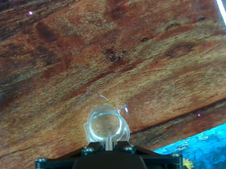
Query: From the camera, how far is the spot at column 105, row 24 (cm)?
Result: 53.3
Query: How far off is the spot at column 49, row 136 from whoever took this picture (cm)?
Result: 54.0
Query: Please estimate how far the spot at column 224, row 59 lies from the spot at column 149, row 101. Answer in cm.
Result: 21.8
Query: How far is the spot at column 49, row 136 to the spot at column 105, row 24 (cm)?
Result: 29.9
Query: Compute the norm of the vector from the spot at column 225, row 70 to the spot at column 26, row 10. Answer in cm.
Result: 50.2
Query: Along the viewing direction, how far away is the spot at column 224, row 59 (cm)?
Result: 57.7
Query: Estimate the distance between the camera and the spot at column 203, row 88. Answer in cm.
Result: 57.8
